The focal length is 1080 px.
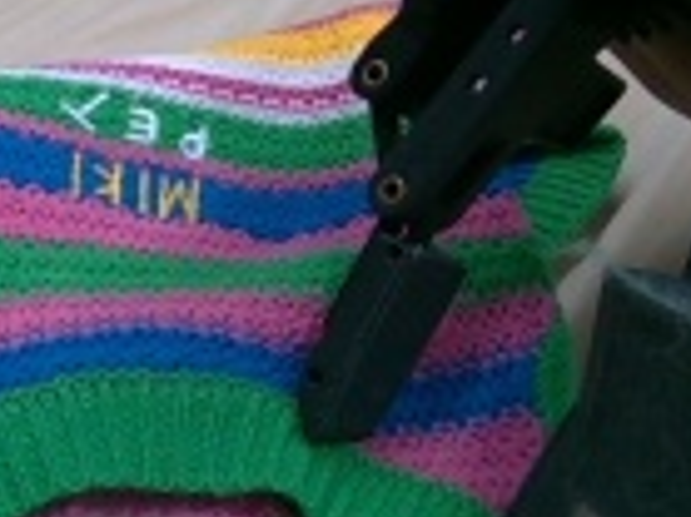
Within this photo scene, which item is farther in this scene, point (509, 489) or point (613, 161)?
point (613, 161)

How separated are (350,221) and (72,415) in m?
0.090

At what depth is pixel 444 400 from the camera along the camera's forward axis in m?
0.223

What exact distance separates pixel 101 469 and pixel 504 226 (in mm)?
108

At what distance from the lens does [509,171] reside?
0.263 metres

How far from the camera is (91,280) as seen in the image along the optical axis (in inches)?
8.70

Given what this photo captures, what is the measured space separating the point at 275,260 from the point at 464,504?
6.5 centimetres

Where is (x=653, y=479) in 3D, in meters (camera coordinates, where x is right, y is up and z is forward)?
(0.024, -0.018, 0.097)

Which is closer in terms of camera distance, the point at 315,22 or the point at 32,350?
the point at 32,350

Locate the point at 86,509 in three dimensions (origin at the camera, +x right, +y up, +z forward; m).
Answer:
(-0.046, -0.045, 0.189)

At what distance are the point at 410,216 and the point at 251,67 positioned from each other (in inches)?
3.69

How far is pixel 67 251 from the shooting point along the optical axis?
22.6 centimetres

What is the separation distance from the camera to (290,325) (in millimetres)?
220

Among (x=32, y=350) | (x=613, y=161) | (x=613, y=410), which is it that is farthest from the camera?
(x=613, y=161)

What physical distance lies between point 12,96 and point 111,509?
0.337 feet

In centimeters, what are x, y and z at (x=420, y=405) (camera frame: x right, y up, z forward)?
(1.3, -2.9, 22.1)

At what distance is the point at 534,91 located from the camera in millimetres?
200

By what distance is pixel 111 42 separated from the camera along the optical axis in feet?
1.027

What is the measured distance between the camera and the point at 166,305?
21.7 cm

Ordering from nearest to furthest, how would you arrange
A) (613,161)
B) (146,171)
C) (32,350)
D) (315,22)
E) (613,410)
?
(613,410)
(32,350)
(146,171)
(613,161)
(315,22)

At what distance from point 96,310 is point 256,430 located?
4.1 cm

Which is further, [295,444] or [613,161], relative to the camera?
[613,161]

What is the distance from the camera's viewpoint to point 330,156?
0.263m
